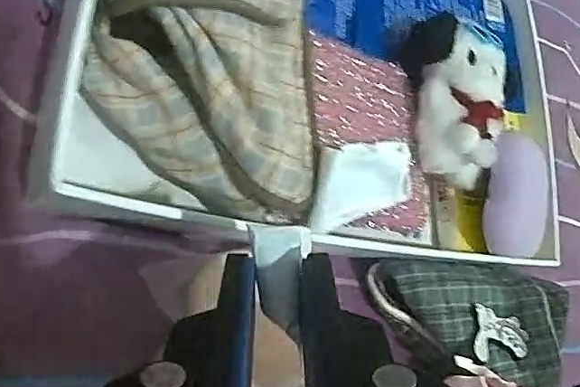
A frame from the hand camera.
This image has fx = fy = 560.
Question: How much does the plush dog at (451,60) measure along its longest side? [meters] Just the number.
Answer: 0.080

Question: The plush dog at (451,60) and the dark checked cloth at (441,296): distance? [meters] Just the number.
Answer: 0.104

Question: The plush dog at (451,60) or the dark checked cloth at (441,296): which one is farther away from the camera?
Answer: plush dog

